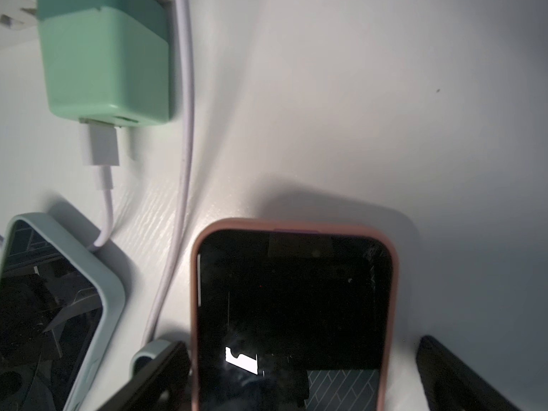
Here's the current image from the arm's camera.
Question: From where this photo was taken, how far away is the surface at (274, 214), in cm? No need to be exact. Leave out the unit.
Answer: 10

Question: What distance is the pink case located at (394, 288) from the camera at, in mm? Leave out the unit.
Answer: 83

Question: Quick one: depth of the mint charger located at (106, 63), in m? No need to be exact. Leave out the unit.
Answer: 0.09

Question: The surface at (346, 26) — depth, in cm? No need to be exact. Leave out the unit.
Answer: 8

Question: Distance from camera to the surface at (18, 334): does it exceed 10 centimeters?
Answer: Yes

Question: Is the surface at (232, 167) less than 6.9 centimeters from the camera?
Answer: No

